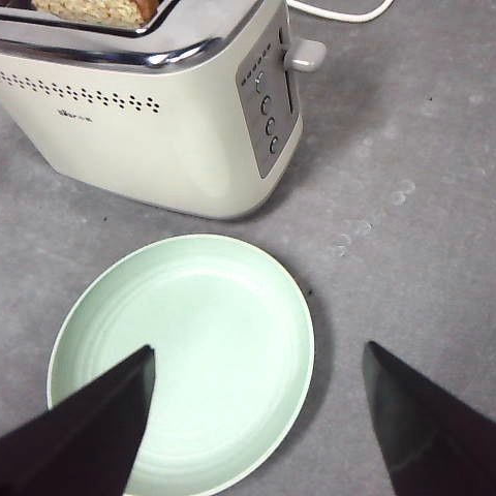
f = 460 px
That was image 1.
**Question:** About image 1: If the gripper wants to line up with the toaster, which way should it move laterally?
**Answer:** left

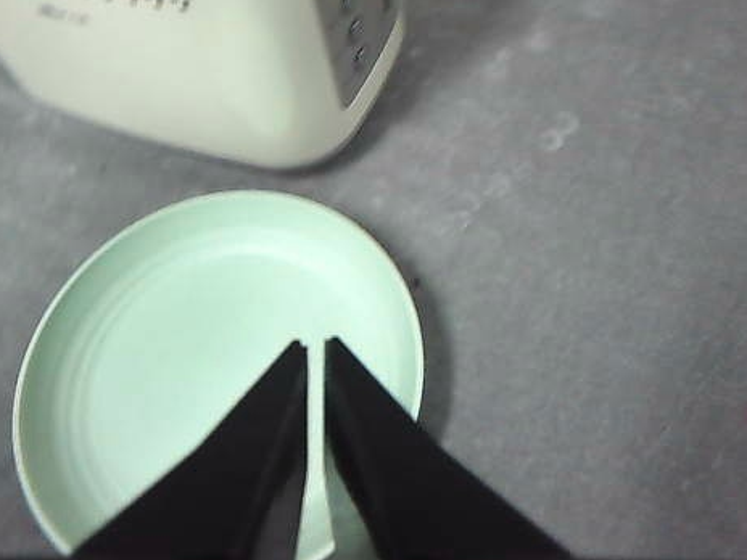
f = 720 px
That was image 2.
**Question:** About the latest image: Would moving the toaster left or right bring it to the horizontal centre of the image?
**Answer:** right

